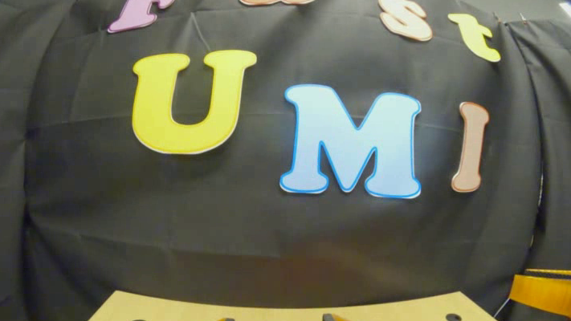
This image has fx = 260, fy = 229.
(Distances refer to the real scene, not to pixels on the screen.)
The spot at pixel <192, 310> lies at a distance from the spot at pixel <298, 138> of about 62.9 centimetres.
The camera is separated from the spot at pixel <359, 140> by 69.7 centimetres.
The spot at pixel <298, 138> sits 68.9 centimetres from the camera.
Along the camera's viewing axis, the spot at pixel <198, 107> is 70.4 centimetres out.
